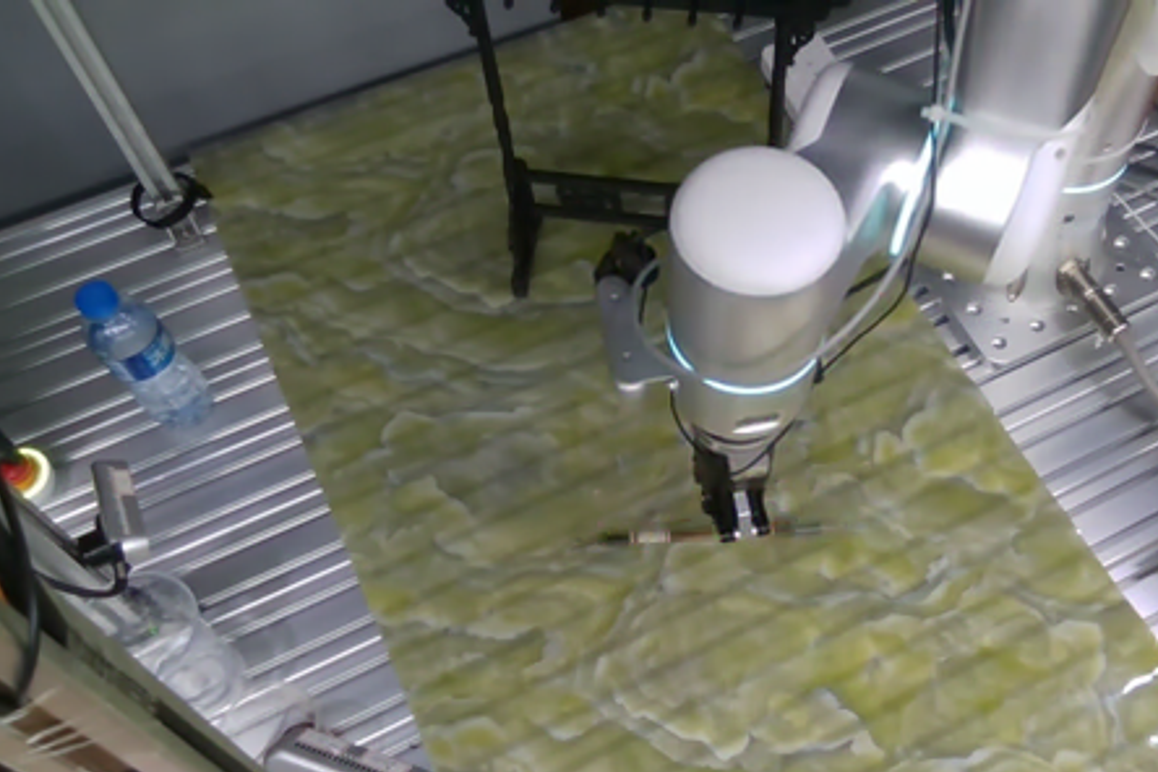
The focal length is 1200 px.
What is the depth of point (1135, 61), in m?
0.945
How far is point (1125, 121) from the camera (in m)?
1.012
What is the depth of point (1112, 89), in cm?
97.5
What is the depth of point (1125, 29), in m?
0.917
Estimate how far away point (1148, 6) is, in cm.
88.8
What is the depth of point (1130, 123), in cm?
102.0
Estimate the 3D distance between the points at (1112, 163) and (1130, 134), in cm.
3.1
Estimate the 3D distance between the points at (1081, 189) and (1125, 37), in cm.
17.3
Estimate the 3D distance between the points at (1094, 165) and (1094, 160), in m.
0.007
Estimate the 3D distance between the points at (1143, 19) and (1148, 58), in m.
0.050
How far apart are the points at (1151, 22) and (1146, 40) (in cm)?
2.2
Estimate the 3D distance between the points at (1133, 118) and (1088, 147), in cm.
4.2
